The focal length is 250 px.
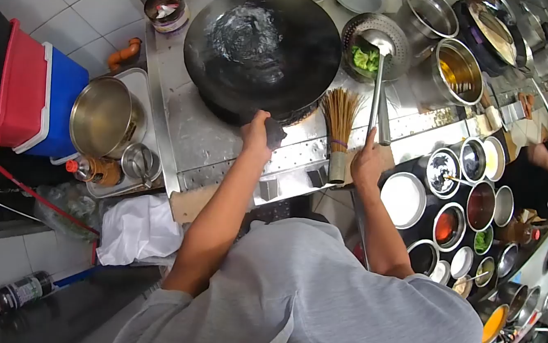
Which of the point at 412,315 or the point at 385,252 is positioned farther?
the point at 385,252

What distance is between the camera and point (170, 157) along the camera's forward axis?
0.767 metres

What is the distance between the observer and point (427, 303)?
21.2 centimetres

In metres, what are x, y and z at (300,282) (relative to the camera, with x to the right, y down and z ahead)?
(0.034, 0.136, 0.285)

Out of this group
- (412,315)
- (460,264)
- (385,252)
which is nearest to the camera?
(412,315)

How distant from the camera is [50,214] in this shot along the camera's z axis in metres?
1.008

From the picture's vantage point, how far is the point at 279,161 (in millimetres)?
789

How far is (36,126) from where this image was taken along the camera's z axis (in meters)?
0.559

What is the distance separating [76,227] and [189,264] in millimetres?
1314

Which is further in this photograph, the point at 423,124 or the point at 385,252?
the point at 423,124

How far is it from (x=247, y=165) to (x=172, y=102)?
1.428 feet

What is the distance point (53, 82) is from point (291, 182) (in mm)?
970

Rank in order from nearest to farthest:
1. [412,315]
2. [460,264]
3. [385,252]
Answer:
1. [412,315]
2. [385,252]
3. [460,264]

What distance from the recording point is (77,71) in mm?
818

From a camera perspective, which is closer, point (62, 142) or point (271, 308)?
point (271, 308)

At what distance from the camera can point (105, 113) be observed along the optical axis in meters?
0.719

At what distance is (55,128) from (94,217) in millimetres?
732

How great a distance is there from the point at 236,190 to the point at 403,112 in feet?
2.161

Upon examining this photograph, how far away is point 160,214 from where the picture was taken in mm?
1186

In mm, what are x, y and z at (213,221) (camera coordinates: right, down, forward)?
(-110, 92, 446)

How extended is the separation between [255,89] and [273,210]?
819mm

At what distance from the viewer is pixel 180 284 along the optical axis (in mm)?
341

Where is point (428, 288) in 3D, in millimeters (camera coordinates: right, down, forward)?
(185, 142, 235)
